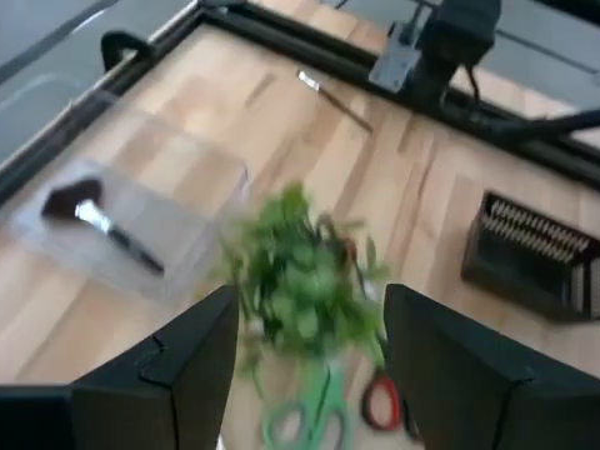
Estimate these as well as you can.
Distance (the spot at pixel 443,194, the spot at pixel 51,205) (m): 0.473
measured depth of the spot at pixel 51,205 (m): 0.403
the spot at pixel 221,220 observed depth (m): 0.454
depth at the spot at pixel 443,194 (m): 0.554
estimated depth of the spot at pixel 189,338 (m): 0.072
